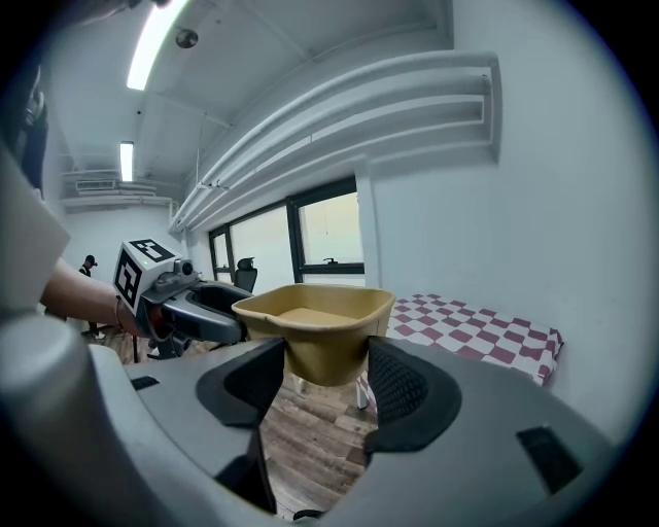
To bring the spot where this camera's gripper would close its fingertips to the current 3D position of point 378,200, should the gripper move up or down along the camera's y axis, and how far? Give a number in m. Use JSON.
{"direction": "up", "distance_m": 0.506}

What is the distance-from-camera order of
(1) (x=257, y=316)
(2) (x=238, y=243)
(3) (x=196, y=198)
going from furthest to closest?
1. (2) (x=238, y=243)
2. (3) (x=196, y=198)
3. (1) (x=257, y=316)

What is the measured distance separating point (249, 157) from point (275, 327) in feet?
5.270

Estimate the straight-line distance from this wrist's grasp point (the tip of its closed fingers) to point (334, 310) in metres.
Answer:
0.056

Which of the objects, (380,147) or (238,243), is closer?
(380,147)

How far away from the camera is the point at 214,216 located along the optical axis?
224.3 cm

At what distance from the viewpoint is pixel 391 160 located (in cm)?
100.0

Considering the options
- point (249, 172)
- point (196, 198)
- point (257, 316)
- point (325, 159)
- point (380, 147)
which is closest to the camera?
point (257, 316)

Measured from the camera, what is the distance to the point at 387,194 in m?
1.057

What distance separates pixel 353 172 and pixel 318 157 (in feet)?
1.142

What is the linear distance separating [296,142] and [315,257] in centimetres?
117.0

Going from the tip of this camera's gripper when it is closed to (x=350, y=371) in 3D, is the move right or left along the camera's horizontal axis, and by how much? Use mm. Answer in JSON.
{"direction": "right", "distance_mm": 22}

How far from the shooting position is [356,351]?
3.60 inches

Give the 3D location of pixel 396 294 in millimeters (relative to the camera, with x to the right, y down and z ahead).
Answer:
(519, 263, 1115)

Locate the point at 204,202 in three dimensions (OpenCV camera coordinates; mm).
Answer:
(-1809, -848, 1833)

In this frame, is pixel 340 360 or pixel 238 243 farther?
pixel 238 243

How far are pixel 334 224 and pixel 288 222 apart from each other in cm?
57.6

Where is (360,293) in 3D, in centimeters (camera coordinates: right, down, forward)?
(3.1, 3.3, 14.8)

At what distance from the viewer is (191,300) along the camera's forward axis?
0.469 ft

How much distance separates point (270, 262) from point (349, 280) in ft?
3.932

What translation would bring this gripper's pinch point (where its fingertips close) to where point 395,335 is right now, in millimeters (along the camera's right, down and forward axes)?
(281, 252, 465)

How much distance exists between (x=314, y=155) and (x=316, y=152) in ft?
0.113

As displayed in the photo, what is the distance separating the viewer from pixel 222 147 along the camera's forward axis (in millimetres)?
1759

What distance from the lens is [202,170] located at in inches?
84.90

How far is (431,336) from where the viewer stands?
514 mm

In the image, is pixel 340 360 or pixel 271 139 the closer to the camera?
pixel 340 360

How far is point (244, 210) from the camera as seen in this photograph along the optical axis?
79.44 inches
